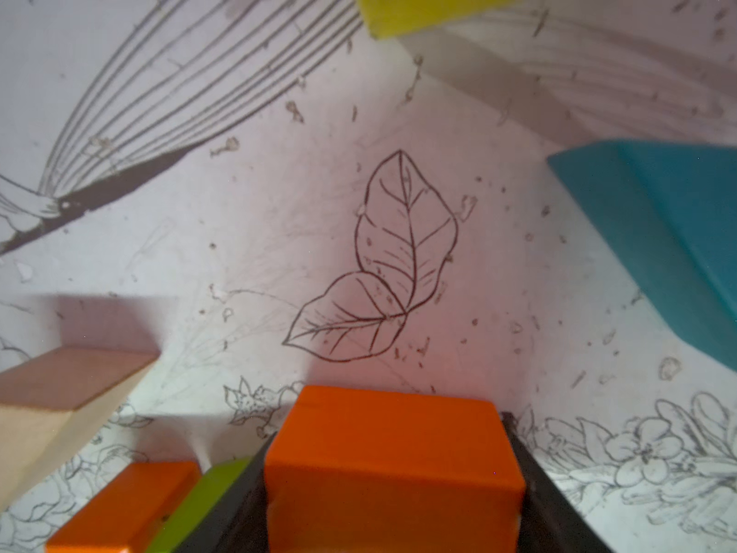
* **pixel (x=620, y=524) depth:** 9.7 cm.
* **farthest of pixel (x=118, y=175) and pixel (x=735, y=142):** Pixel (x=118, y=175).
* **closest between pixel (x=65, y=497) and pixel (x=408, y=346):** Pixel (x=408, y=346).
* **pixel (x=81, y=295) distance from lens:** 11.4 cm.
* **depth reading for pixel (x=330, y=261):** 9.4 cm.
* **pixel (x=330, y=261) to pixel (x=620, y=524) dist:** 12.2 cm.
